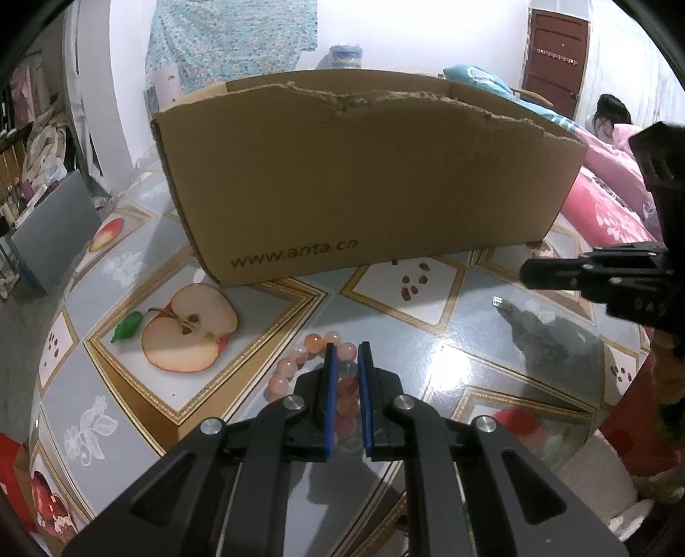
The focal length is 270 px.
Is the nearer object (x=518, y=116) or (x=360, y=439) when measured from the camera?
(x=360, y=439)

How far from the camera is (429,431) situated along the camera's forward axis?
0.193ft

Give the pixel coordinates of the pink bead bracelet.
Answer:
(312, 360)

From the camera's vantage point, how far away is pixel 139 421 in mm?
91

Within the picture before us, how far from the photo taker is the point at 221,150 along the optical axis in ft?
0.30

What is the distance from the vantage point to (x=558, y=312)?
14.4 cm

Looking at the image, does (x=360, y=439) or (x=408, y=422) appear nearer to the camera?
(x=408, y=422)

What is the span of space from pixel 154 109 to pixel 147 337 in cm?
205.5

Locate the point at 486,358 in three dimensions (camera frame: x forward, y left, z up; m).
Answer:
(0.123, -0.078, -0.042)

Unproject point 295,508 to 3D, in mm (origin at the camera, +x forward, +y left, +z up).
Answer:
(75, 19, -92)

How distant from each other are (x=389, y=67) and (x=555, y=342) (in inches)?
86.00

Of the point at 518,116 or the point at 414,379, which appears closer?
the point at 414,379

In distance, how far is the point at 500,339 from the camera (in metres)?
0.13

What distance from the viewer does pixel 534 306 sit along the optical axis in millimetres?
148

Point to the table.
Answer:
[429, 300]

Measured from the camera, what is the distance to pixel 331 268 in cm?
16.1

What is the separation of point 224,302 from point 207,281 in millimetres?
25

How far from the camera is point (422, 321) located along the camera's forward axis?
14.0cm

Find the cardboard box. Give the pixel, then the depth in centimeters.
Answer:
(365, 180), 11.9 centimeters

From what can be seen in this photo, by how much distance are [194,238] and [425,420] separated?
0.422ft
